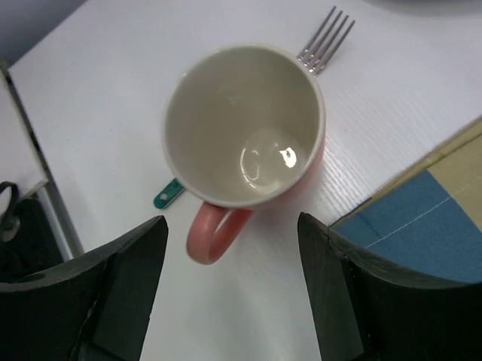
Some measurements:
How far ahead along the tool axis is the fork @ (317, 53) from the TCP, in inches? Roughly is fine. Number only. 6
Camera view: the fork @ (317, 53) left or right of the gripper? right
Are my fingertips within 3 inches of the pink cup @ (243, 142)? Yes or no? no
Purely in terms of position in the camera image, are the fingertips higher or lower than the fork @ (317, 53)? lower
